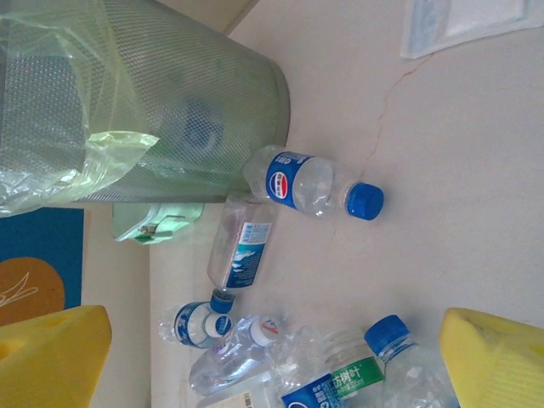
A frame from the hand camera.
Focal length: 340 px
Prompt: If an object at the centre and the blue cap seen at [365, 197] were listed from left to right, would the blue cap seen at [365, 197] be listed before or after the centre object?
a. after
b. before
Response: a

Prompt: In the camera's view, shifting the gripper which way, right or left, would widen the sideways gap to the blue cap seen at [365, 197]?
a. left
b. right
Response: a

